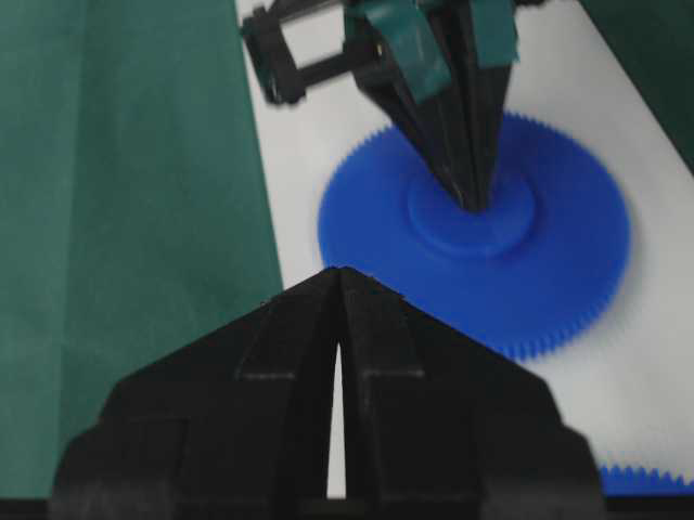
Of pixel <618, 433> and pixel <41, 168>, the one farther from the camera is pixel <41, 168>.
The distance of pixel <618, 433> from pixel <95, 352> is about 0.267 meters.
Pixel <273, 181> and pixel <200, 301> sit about 0.082 meters from each other.
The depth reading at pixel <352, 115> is 0.427 meters.
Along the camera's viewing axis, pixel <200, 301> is 0.389 meters out.
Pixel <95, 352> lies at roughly 0.385 meters from the camera.
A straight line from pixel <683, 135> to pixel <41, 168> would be 0.395 meters long.
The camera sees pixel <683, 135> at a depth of 0.390 meters.
